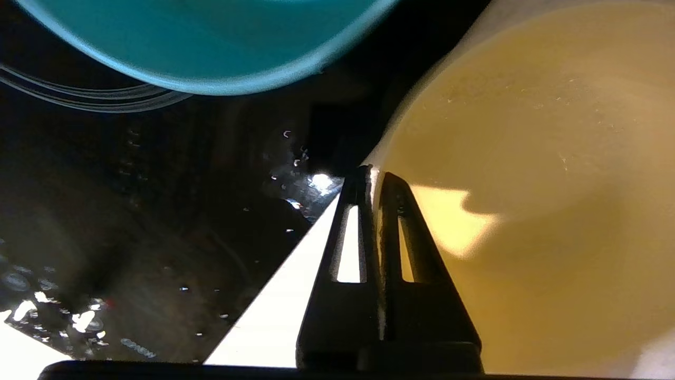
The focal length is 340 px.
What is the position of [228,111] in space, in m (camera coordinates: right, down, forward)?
(-0.044, -0.033, 0.137)

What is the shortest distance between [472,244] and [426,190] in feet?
0.12

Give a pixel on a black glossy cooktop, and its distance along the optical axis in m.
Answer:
(132, 211), 0.164 m

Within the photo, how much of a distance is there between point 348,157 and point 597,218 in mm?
109

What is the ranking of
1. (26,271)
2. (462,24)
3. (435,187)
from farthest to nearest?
(26,271) → (435,187) → (462,24)

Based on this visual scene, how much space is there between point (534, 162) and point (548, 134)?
1.2cm

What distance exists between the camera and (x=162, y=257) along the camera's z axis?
0.575 feet

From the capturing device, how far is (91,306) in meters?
0.20

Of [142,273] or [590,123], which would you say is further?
[142,273]

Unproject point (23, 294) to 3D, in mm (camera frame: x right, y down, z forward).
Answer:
(-183, 59, 198)

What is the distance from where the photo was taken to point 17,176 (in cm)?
16.2

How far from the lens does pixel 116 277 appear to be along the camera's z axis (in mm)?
184

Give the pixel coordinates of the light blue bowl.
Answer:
(210, 41)

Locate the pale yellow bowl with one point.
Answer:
[532, 174]

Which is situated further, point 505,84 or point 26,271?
point 26,271

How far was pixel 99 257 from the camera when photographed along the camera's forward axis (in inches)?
7.06

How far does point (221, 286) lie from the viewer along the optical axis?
0.590 ft

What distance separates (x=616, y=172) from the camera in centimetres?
13.8

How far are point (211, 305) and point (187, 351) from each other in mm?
45

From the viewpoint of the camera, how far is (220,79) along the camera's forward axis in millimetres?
79
